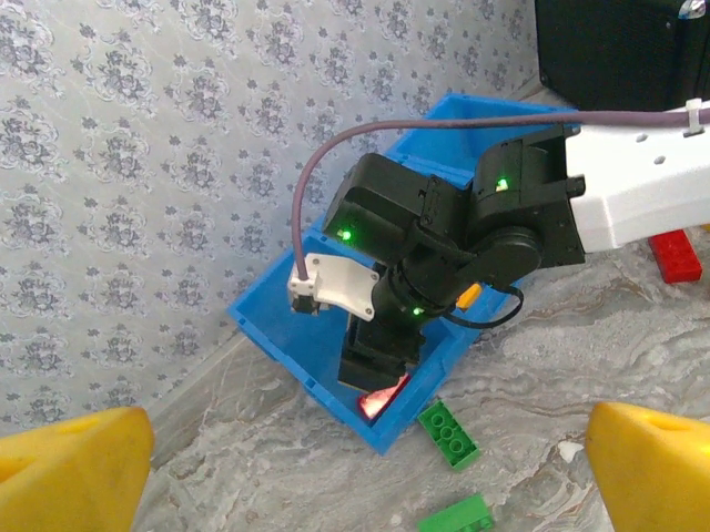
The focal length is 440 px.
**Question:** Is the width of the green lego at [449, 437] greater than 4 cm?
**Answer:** No.

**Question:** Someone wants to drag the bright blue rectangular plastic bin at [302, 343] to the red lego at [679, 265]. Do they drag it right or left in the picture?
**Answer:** Right.

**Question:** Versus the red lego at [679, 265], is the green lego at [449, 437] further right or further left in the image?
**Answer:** Left.

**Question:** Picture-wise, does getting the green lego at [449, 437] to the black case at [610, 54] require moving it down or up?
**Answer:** Up.

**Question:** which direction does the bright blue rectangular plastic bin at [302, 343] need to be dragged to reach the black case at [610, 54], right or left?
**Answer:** Right.

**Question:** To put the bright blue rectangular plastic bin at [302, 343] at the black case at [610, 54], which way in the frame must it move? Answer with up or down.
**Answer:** Up.

